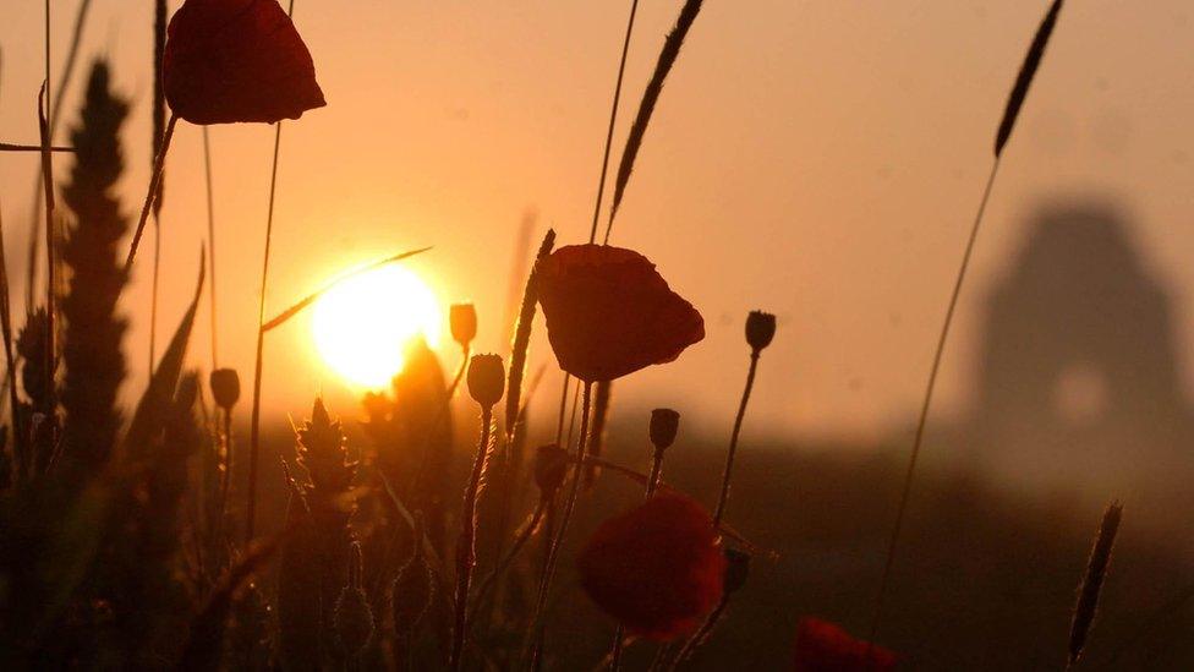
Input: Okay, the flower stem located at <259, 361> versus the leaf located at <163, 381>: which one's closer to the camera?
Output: The leaf, it seems.
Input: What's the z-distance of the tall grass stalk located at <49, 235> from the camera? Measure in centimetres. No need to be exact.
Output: I'd estimate 63 cm.
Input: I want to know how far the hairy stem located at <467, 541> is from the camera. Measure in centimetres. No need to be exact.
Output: About 60 cm.
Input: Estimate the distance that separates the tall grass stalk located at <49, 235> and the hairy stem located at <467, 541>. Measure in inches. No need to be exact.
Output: Around 7 in.
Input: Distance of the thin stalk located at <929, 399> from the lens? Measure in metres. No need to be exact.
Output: It's roughly 0.73 m from the lens.
